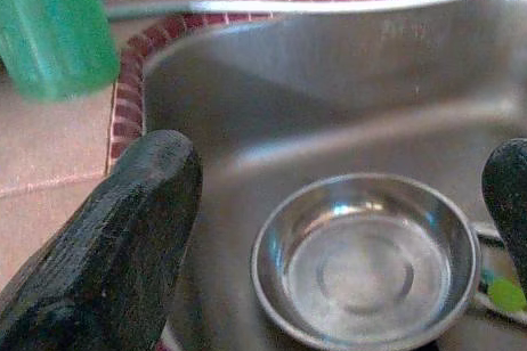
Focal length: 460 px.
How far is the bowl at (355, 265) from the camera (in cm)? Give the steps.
True size: about 16.2 cm
Endpoints: (251, 265), (479, 265)
Size in the image = 479 - 251 = 228 px
Depth = focal length * true size / size in the image = 460 * 16.2 / 228 = 32.7 cm
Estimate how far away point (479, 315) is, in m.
0.329
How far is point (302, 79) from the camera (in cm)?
41.9
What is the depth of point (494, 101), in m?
0.485
